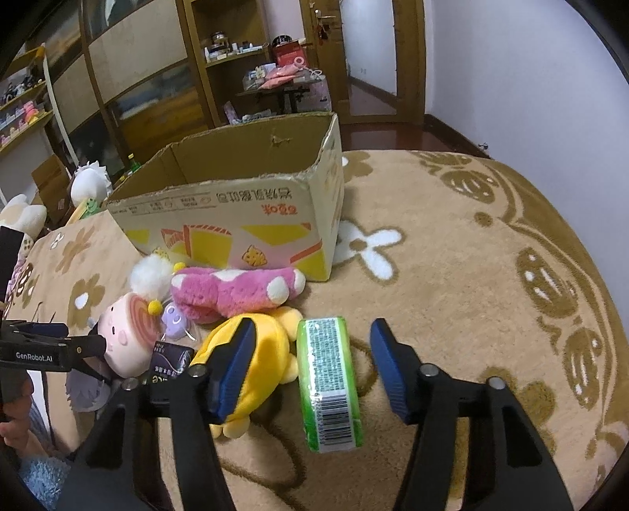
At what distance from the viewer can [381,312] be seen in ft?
0.624

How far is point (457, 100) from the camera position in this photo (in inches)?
46.81

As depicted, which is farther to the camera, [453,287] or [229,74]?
[229,74]

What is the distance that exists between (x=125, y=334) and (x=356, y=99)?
2103 millimetres

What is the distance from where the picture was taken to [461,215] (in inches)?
9.62

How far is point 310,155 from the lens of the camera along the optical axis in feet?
0.880

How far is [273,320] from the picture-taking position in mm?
158

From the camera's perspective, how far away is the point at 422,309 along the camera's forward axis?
0.184m

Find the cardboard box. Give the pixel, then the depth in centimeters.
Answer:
[243, 219], 17.5 centimeters

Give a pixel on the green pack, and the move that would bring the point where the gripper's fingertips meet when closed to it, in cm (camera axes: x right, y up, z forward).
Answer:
(328, 383), offset (0.6, -2.5, -1.8)

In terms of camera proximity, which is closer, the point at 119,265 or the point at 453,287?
the point at 453,287

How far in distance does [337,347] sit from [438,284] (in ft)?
0.409

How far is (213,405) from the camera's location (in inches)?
2.49

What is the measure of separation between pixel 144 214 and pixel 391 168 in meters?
0.326

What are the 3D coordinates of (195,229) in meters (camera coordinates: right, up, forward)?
(-0.103, 0.028, 0.194)

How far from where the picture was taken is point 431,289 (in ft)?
0.636

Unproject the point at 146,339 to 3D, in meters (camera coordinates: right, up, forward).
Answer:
(-0.150, -0.070, 0.172)

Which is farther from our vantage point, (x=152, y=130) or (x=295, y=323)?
(x=152, y=130)

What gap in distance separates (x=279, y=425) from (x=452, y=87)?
197.7cm
